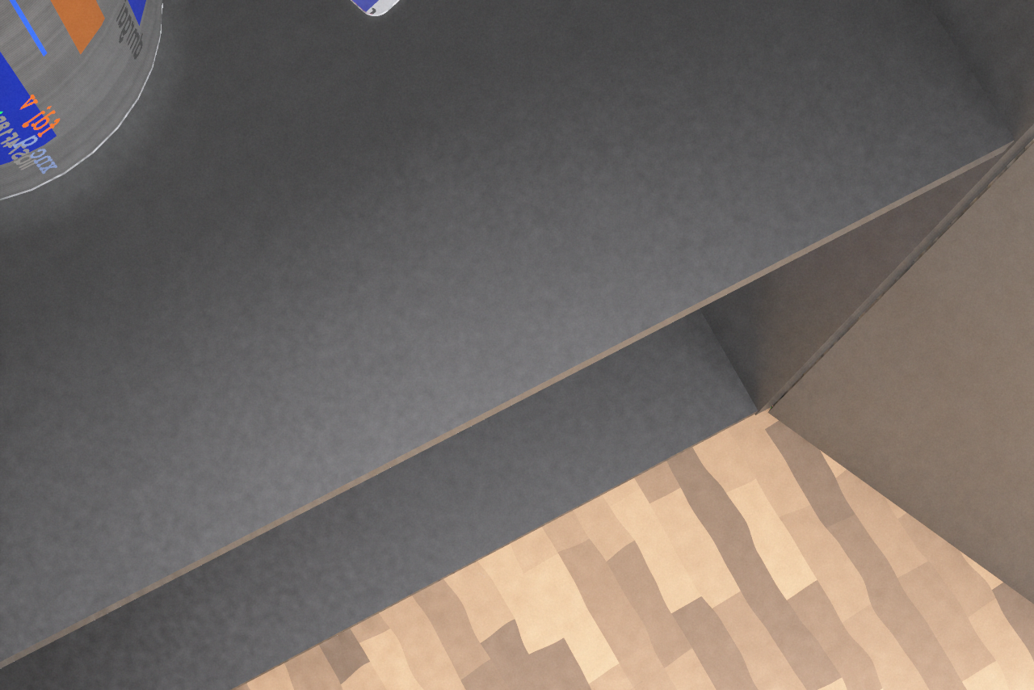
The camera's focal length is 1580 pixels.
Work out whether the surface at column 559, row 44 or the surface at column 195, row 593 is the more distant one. The surface at column 195, row 593
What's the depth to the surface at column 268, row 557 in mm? 532 mm
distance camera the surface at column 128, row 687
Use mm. 520 mm
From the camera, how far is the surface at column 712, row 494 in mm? 549 mm
